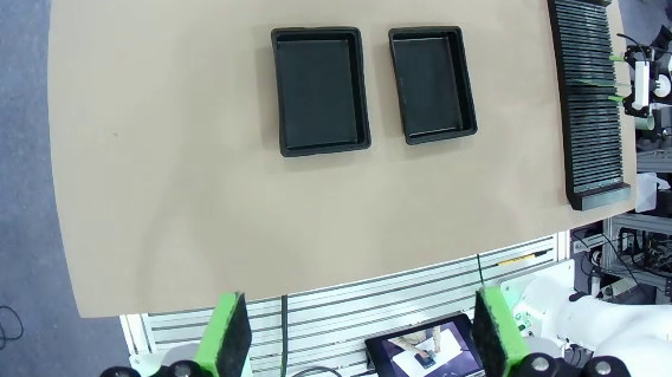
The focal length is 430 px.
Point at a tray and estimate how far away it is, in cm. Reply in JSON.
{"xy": [320, 59], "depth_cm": 64.6}
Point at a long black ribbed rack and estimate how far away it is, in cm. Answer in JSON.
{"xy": [590, 118], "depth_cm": 81.8}
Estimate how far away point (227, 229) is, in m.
0.61
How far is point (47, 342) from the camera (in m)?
1.21
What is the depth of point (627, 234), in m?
1.91
